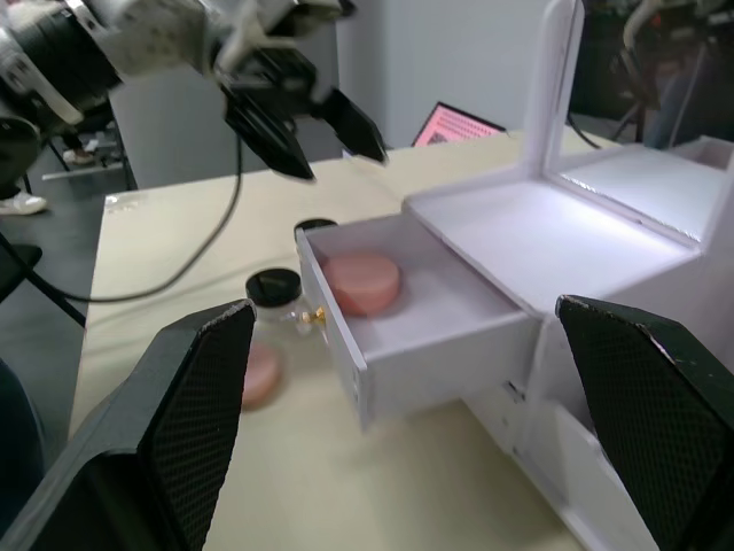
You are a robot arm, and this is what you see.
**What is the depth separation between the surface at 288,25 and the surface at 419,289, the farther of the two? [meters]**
0.05 meters

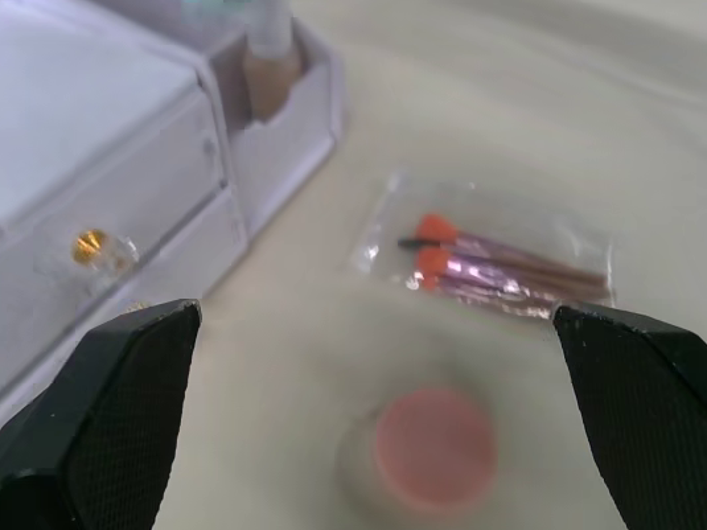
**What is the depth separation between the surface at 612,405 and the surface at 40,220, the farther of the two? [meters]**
0.08 meters

